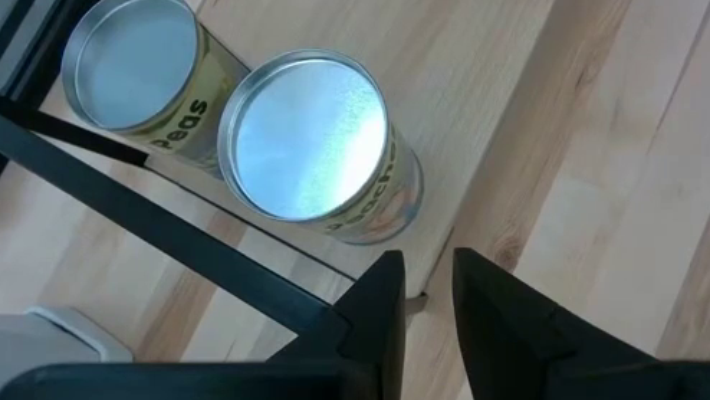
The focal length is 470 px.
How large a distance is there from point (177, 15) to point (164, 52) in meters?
0.017

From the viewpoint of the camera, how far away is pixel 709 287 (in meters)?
0.249

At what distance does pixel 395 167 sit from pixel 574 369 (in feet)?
0.454

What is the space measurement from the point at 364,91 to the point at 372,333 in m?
0.122

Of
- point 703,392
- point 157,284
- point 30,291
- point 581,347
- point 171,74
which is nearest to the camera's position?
point 703,392

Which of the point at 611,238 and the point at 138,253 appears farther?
the point at 138,253

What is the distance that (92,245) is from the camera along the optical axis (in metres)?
0.366

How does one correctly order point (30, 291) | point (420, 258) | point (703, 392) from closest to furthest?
point (703, 392), point (420, 258), point (30, 291)

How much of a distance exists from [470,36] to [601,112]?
9.8 centimetres

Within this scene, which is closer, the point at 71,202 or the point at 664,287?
the point at 664,287

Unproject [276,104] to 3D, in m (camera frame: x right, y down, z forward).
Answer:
(-0.030, -0.037, 0.184)

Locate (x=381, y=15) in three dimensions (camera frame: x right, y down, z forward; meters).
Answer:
(0.017, -0.115, 0.287)

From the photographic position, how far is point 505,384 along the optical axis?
0.072 meters

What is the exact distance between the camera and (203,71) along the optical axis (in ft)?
0.662

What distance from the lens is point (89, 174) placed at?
0.490ft

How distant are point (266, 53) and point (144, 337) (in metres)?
0.215

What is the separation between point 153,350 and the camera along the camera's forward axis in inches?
13.19

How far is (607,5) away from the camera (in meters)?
0.295

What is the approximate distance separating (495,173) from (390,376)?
0.246m

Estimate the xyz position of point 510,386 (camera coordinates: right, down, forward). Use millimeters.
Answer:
(23, 28, 69)

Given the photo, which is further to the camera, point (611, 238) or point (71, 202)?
point (71, 202)

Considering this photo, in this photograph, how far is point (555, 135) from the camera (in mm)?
288

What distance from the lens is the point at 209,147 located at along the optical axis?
0.765 feet
